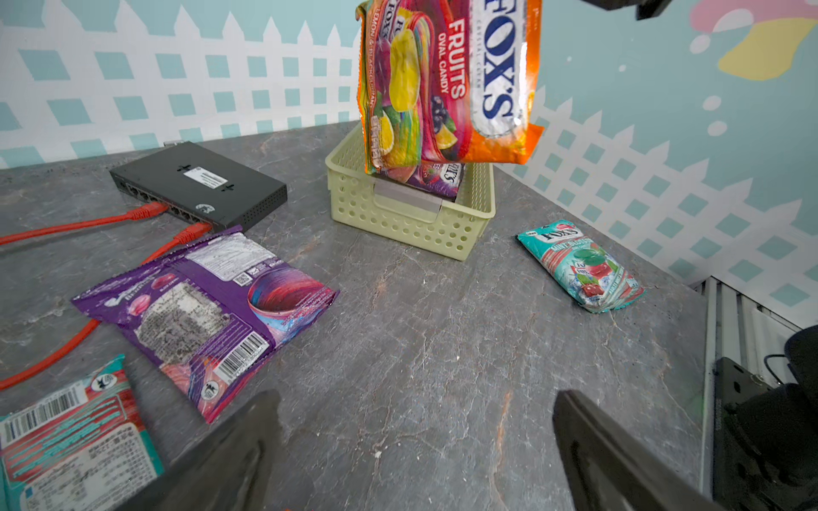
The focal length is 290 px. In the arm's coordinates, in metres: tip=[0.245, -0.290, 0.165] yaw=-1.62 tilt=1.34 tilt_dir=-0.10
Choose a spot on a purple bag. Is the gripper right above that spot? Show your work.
Purple bag: pixel (208, 307)
Spot straight below the gripper: (367, 510)
Offset right in the image ~ -0.151 m
Offset up in the image ~ 0.114 m
Image right, in the arm's axes = (cos(yaw), sin(yaw)) = (cos(-1.62), sin(-1.62)) = (-0.049, -0.999)
Image up, in the arm's axes = (-sin(yaw), cos(yaw)) = (0.999, -0.049)
Move = offset right * image right + offset up * image up = -0.151 * (-0.049, -0.999) + 0.114 * (0.999, -0.049) = (0.121, 0.145) m
Goal = tip + move = (0.245, -0.290) + (0.121, 0.145) = (0.366, -0.145) m
Length of the move = sqrt(0.121**2 + 0.145**2) = 0.189 m
Lined up (within 0.02 m)? 0.189 >= 0.02, so no
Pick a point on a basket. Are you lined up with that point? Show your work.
Basket: pixel (376, 205)
Spot straight below the gripper: (367, 510)
Offset right in the image ~ -0.026 m (as if seen from straight overhead; perspective puts the point's pixel right of the landing spot)
Offset up in the image ~ 0.258 m
Image right, in the arm's axes = (cos(yaw), sin(yaw)) = (cos(-1.62), sin(-1.62)) = (-0.049, -0.999)
Image up, in the arm's axes = (-sin(yaw), cos(yaw)) = (0.999, -0.049)
Move = offset right * image right + offset up * image up = -0.026 * (-0.049, -0.999) + 0.258 * (0.999, -0.049) = (0.259, 0.013) m
Goal = tip + move = (0.245, -0.290) + (0.259, 0.013) = (0.504, -0.277) m
Length of the move = sqrt(0.259**2 + 0.013**2) = 0.259 m
Lined up (within 0.02 m)? 0.259 >= 0.02, so no
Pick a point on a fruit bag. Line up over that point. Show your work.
Fruit bag: pixel (577, 263)
Spot straight below the gripper: (367, 510)
Offset right in the image ~ 0.264 m
Offset up in the image ~ 0.254 m
Image right, in the arm's axes = (cos(yaw), sin(yaw)) = (cos(-1.62), sin(-1.62)) = (-0.049, -0.999)
Image up, in the arm's axes = (-sin(yaw), cos(yaw)) = (0.999, -0.049)
Move = offset right * image right + offset up * image up = 0.264 * (-0.049, -0.999) + 0.254 * (0.999, -0.049) = (0.241, -0.276) m
Goal = tip + move = (0.245, -0.290) + (0.241, -0.276) = (0.486, -0.566) m
Length of the move = sqrt(0.241**2 + (-0.276)**2) = 0.366 m
Already lined up (within 0.02 m)? 0.366 >= 0.02, so no
